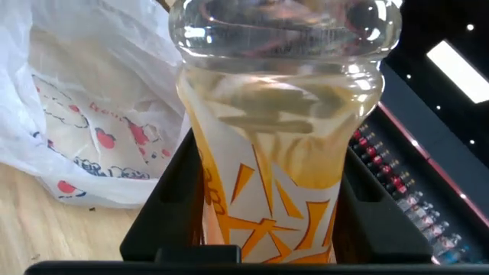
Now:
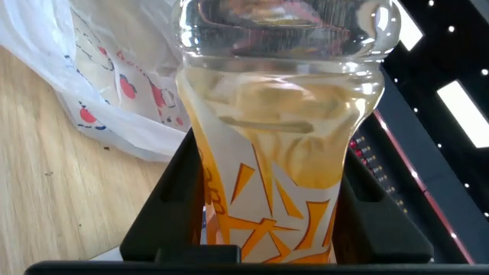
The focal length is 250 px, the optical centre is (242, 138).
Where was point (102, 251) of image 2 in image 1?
out of view
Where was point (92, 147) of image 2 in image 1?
[77, 213]
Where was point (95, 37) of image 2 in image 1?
[65, 97]
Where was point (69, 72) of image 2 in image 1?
[40, 151]
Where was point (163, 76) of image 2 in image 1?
[142, 112]
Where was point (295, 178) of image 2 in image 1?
moved
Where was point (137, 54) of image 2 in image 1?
[111, 98]
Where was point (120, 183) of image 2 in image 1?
[110, 241]
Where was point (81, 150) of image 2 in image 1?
[66, 221]
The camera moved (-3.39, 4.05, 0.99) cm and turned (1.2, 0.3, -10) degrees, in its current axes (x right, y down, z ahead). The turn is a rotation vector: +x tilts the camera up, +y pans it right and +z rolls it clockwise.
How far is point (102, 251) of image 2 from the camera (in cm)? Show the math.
Same point in image 1: out of view, so can't triangulate
Depth by eye ≈ 18.4 cm
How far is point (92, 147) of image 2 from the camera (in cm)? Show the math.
Same point in image 1: (77, 213)
Lens distortion: small
With the camera's turn undone = (77, 213) rotated by (-1.2, -0.3, 10) degrees = (63, 189)
Parallax in y = 189 - 147 = 42 px
Pixels from centre = 189 - 138 = 51 px
Depth = (focal length · move down - pixels from centre · move ahead) / parallax = (250 · 4.05 - 51 · 0.99) / 42 = (1012.5 - 50.49) / 42 = 962.01 / 42 = 22.9 cm
